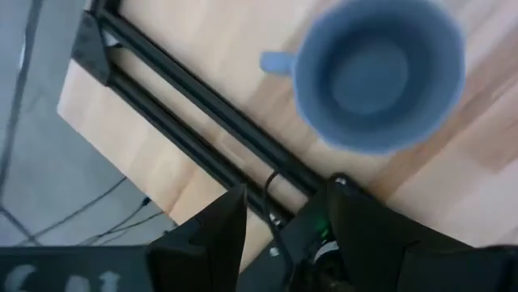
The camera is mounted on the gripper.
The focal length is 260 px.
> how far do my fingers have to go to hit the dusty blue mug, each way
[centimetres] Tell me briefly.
About 8.5 cm right, 4.4 cm up and 13.4 cm forward.
